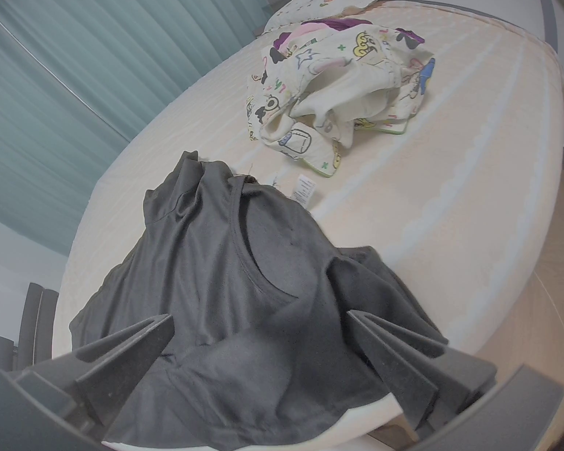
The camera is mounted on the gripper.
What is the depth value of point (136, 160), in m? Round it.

~0.58 metres

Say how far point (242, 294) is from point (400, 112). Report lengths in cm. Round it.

~26 centimetres

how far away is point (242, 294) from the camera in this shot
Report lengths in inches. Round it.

~6 inches

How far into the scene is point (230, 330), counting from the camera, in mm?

~148 millimetres

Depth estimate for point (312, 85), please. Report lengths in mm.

~162 millimetres

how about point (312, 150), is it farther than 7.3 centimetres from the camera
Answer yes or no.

Yes

